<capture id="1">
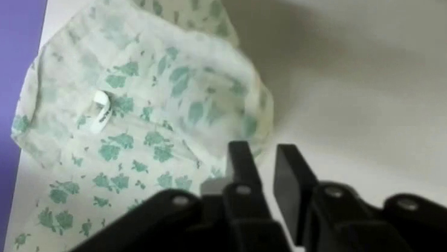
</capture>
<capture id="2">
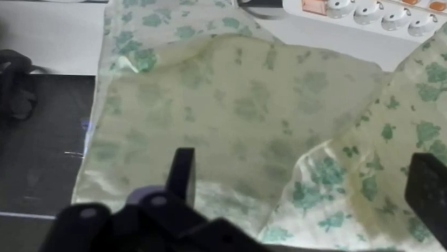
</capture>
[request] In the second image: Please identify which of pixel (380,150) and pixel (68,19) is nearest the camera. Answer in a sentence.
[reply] Between pixel (380,150) and pixel (68,19), the lens is nearest to pixel (380,150).
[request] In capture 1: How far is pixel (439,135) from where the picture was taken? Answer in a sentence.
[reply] The distance between the lens and pixel (439,135) is 400 mm.
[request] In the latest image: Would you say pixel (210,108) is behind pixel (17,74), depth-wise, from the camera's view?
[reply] no
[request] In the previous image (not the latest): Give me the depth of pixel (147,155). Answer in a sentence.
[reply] The estimated depth of pixel (147,155) from the camera is 331 mm.
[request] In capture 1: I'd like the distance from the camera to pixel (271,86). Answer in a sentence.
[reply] Pixel (271,86) appears at a camera distance of 353 mm.
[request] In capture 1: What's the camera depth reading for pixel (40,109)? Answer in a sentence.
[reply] Measured from the camera, pixel (40,109) is 316 mm away.
